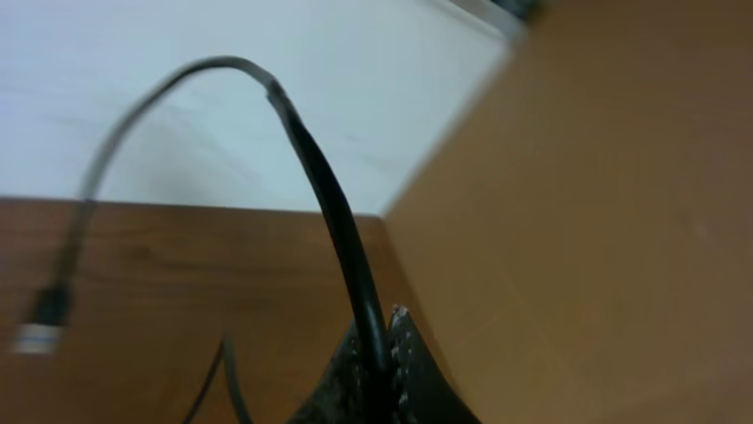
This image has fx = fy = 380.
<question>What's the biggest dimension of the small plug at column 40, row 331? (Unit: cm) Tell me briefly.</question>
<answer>I'd say 6.5 cm.</answer>
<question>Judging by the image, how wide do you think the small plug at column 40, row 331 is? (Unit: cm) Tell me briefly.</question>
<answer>Approximately 2.9 cm.</answer>
